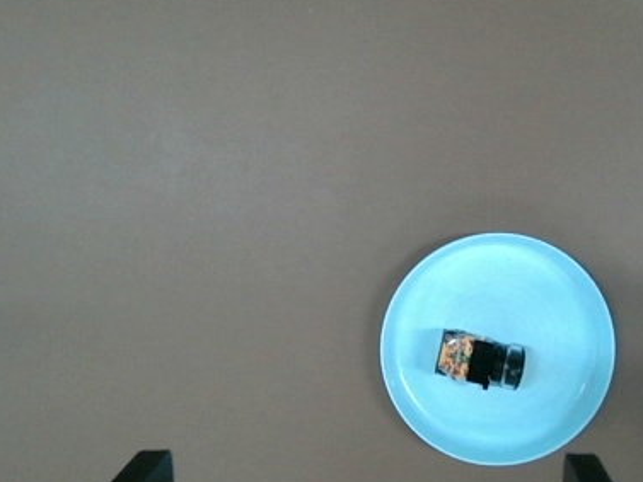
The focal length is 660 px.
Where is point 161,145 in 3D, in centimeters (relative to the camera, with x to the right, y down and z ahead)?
(-12.9, -7.8, 56.0)

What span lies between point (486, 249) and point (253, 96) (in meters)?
0.227

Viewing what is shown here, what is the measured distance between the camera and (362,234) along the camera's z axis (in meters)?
0.541

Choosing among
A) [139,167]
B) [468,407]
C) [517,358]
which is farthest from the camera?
[139,167]

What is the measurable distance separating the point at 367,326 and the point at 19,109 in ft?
1.100

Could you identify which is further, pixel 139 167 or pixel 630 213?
pixel 139 167

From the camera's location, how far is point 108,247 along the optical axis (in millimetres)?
568

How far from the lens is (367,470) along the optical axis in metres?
0.545

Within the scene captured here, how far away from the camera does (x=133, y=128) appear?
56.3 cm

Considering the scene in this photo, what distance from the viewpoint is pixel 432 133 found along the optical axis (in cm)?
53.2

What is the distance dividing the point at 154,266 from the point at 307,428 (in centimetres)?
18.3

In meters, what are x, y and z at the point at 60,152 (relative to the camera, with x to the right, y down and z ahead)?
(-0.211, -0.073, 0.571)

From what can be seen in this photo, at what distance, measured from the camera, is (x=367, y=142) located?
0.538 metres

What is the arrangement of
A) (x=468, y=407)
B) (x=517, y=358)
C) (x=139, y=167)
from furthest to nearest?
(x=139, y=167), (x=468, y=407), (x=517, y=358)

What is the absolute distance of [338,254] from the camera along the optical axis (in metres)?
0.544

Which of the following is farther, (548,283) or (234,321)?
(234,321)

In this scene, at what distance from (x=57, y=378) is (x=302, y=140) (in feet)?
0.928

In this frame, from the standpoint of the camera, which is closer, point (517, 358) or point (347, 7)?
point (517, 358)

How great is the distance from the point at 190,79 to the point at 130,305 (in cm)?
19.2

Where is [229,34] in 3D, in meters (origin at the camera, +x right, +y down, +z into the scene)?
(-0.074, -0.168, 0.551)

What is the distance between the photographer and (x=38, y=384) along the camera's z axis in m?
0.578

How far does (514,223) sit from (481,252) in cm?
3.6

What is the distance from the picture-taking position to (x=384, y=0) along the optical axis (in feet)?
1.751
